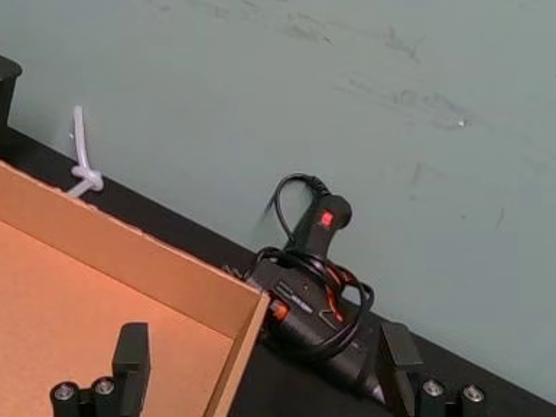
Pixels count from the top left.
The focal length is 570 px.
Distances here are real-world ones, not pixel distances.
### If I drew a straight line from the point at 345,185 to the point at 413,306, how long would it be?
approx. 10.6cm

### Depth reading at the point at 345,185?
approx. 40.8cm

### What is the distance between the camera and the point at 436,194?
approx. 39.4cm

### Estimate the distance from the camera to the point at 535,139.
approx. 36.5cm

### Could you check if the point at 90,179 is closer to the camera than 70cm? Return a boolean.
true

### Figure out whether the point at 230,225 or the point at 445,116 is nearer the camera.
the point at 445,116

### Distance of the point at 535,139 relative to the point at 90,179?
approx. 30.6cm

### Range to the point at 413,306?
approx. 43.2cm

